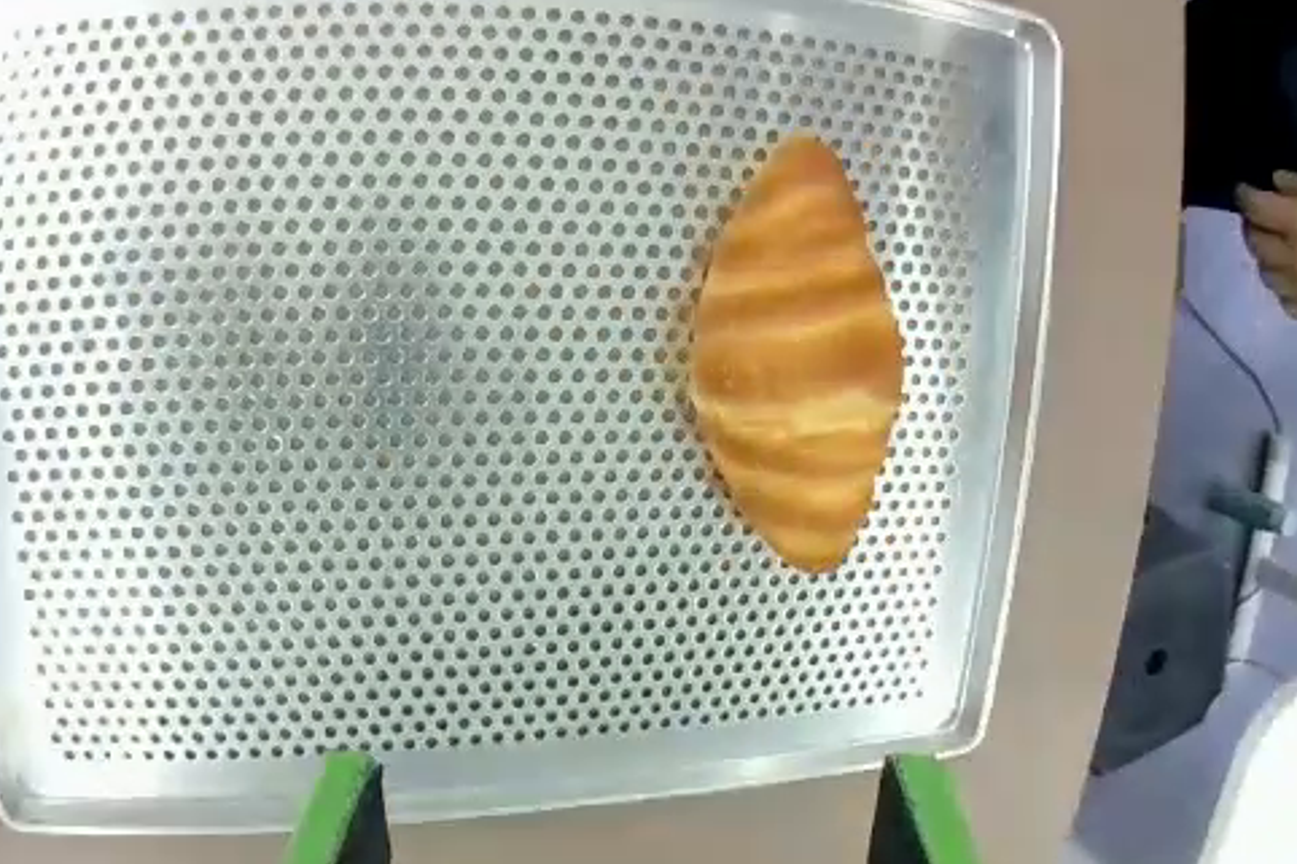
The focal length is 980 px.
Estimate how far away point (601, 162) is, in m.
0.306
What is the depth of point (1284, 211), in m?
0.479
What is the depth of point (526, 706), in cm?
35.2
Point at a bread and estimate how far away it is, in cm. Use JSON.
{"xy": [795, 362], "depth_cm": 29.3}
